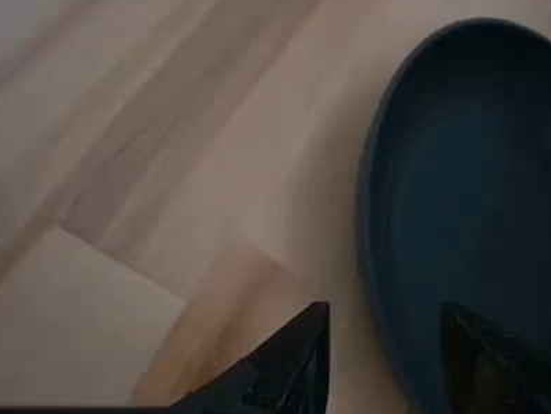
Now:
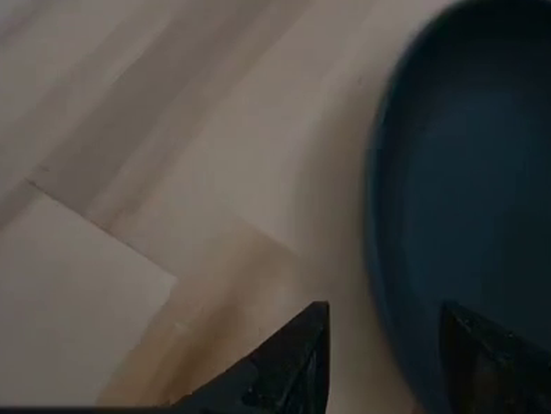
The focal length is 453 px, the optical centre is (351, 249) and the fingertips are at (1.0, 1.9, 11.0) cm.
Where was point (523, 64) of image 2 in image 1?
[497, 88]
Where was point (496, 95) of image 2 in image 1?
[473, 116]
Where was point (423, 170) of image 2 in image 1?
[409, 187]
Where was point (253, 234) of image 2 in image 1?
[252, 253]
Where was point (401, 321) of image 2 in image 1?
[393, 329]
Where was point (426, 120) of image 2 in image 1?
[411, 141]
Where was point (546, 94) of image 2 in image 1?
[517, 114]
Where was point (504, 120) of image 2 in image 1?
[481, 140]
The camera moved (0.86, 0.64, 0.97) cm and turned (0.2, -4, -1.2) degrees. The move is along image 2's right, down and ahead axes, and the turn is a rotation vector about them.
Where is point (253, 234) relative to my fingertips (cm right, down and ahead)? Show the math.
Same point in image 1: (252, 253)
Lens distortion: small
Without the rotation = (252, 253) rotated by (-0.2, 4, 1.2) degrees = (285, 253)
Shift in x = 285 - 253 = 32 px
Pixels from centre = 285 - 351 = -66 px
Depth = (focal length * move right - pixels from centre * move ahead) / shift = (453 * 0.86 - (-66) * 0.97) / 32 = (389.58 - (-64.02)) / 32 = 453.6 / 32 = 14.2 cm
Right of the camera = (x - centre x) * depth / focal length = (253 - 351) * 14.2 / 453 = -3.1 cm
Down from the camera = (y - centre y) * depth / focal length = (234 - 249) * 14.2 / 453 = -0.5 cm
Offset = (right, down, depth) - fingertips = (-3.1, -0.5, 14.2) - (1.0, 1.9, 11.0) = (-4.1, -2.4, 3.2) cm
Would closing now pinch that exact spot? no
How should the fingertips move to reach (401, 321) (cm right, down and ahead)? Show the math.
Same point in image 1: (393, 329)
Lens distortion: small
Without the rotation = (393, 329) rotated by (-0.2, 4, 1.2) degrees = (423, 333)
Shift in x = 423 - 401 = 22 px
Pixels from centre = 423 - 351 = 72 px
Depth = (focal length * move right - pixels from centre * move ahead) / shift = (453 * 0.86 - 72 * 0.97) / 22 = (389.58 - 69.84) / 22 = 319.74 / 22 = 14.5 cm
Right of the camera = (x - centre x) * depth / focal length = (401 - 351) * 14.5 / 453 = 1.6 cm
Down from the camera = (y - centre y) * depth / focal length = (321 - 249) * 14.5 / 453 = 2.3 cm
Offset = (right, down, depth) - fingertips = (1.6, 2.3, 14.5) - (1.0, 1.9, 11.0) = (0.6, 0.4, 3.5) cm
Would closing now pinch that exact spot? no
